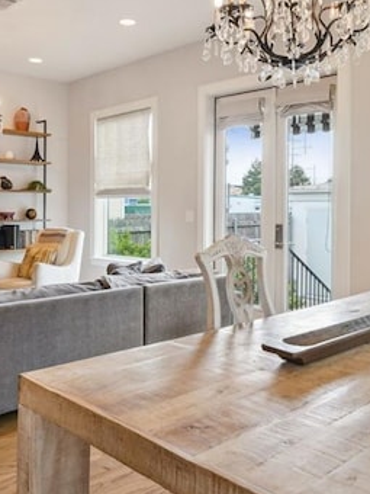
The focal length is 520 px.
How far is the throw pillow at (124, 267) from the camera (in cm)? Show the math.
Endpoints: (106, 268), (141, 267)
Physical span: about 24.9 cm
Apparent span = sqrt((141 - 106)^2 + (268 - 267)^2) = 35 px
Distance from the camera = focal length * physical span / apparent span = 520 * 24.9 / 35 = 369.9 cm
